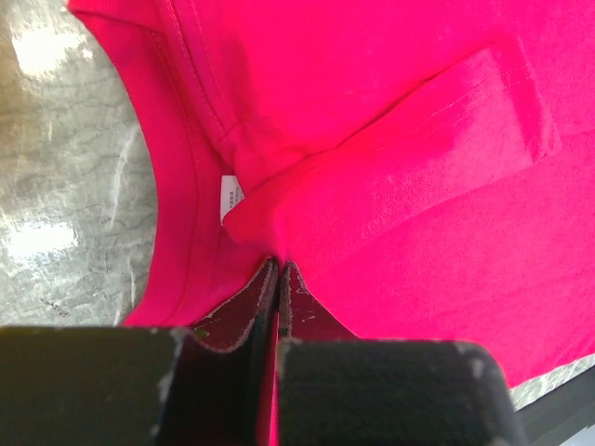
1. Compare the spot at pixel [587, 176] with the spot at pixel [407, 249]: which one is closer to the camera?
spot at pixel [407, 249]
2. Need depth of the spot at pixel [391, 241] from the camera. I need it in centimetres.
22.5
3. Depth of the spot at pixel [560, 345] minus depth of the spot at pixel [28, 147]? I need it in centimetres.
24.7
